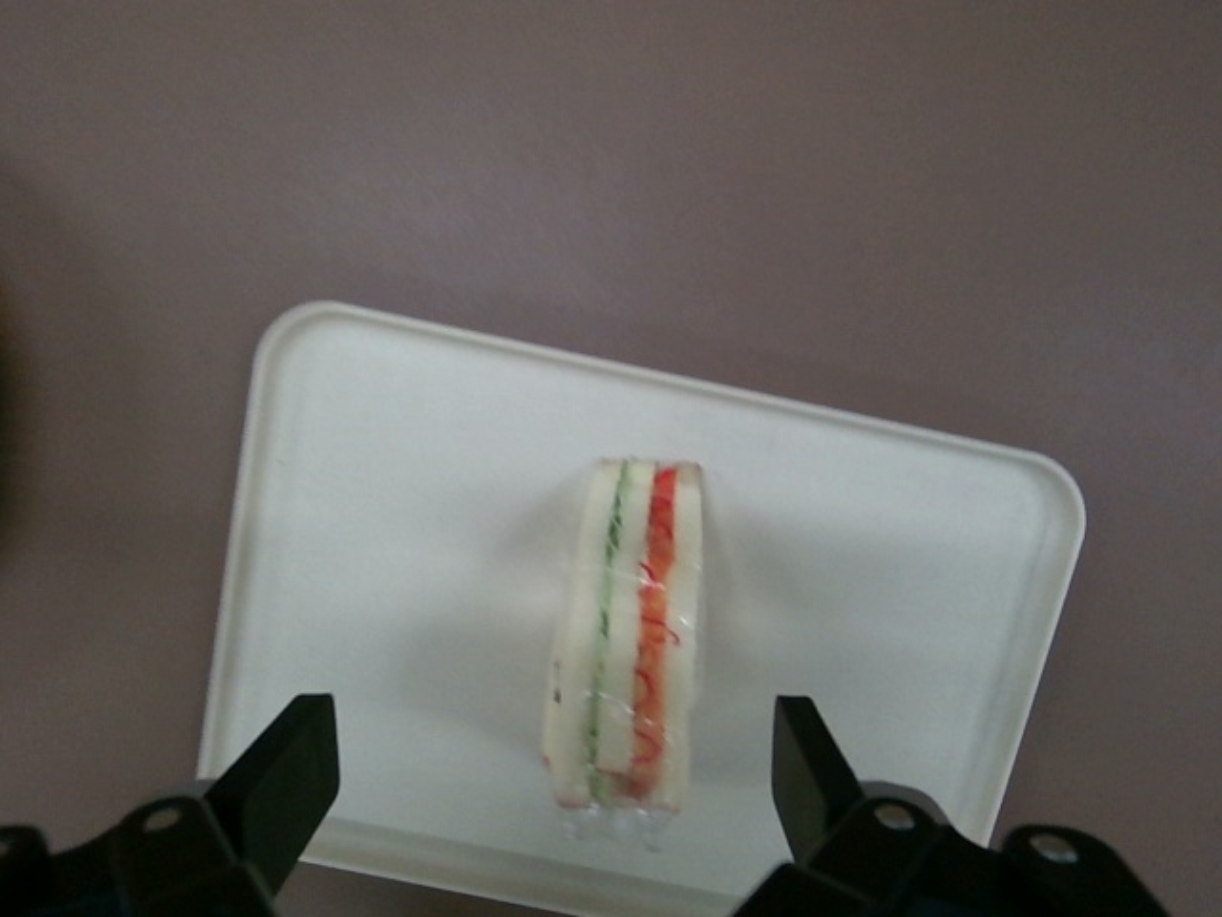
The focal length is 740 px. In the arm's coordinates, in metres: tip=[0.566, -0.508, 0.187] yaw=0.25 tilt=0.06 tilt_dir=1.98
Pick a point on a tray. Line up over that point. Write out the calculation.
Tray: pixel (382, 497)
Where the gripper would land: (587, 560)
Offset right in the picture ≈ -0.097 m
Offset up in the picture ≈ 0.020 m
Picture right, in the arm's axes = (cos(yaw), sin(yaw)) = (cos(0.25), sin(0.25)) = (0.969, 0.247)
Picture up, in the arm's axes = (-sin(yaw), cos(yaw)) = (-0.247, 0.969)
Move = offset right × picture right + offset up × picture up = -0.097 × (0.969, 0.247) + 0.020 × (-0.247, 0.969) = (-0.099, -0.005) m
Target = tip + move = (0.566, -0.508) + (-0.099, -0.005) = (0.467, -0.513) m
Distance to move = √((-0.099)² + (-0.005)²) = 0.099 m
Lined up before the move (within 0.02 m)? 0.099 ≥ 0.02, so no
